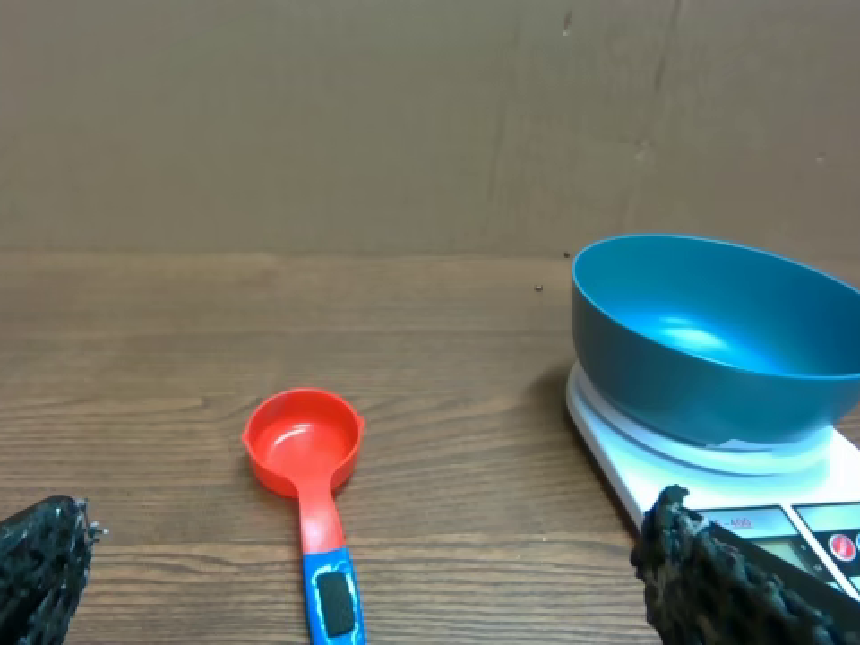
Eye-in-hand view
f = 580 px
The remaining forward travel before the fingers are even with the blue bowl seen at x=730, y=337 is 271 millimeters.
The remaining forward travel before the fingers are even with the red scoop seen at x=309, y=455 is 195 millimeters.
The remaining forward travel before the fingers are even with the white scale seen at x=857, y=520 is 148 millimeters.
The left/right displacement of the white scale seen at x=857, y=520 relative to the tool tip is 246 millimeters to the right.
